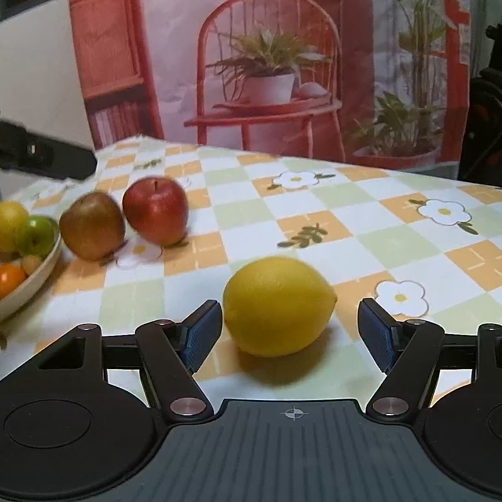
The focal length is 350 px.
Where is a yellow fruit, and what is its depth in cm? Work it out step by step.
Pixel: (278, 302)
Edges: (232, 338), (319, 273)
Size in the image = √((319 − 232)² + (338 − 273)²) = 109 px
Actual size ≈ 5.0 cm
Distance from the camera = focal length × actual size / size in the image = 350 × 5.0 / 109 = 16.1 cm
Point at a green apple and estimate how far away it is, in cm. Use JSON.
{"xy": [35, 236], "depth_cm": 27.0}
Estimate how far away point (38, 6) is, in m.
0.79
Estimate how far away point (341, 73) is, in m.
0.94
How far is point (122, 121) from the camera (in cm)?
83.3
